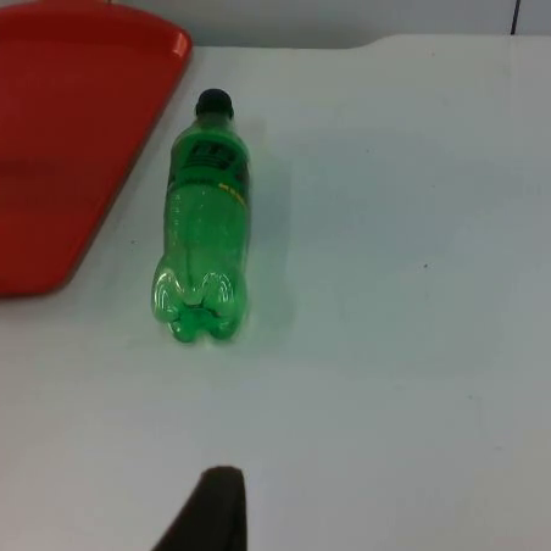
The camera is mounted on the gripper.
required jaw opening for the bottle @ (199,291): 5.7 cm.
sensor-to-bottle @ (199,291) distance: 46.0 cm.
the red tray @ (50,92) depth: 70.0 cm.
